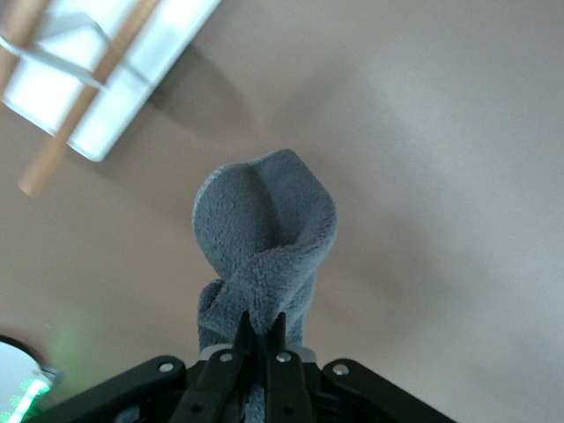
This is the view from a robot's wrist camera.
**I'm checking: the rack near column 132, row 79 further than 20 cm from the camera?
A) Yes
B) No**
A

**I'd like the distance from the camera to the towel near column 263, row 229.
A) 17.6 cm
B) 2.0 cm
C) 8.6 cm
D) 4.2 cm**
A

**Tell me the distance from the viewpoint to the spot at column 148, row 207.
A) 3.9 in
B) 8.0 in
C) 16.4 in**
C

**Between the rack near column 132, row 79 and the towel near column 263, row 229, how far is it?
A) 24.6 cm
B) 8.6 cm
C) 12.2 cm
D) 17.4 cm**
A

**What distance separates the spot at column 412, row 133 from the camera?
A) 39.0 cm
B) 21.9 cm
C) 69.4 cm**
A

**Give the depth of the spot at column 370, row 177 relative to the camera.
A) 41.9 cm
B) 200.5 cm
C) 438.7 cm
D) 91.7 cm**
A

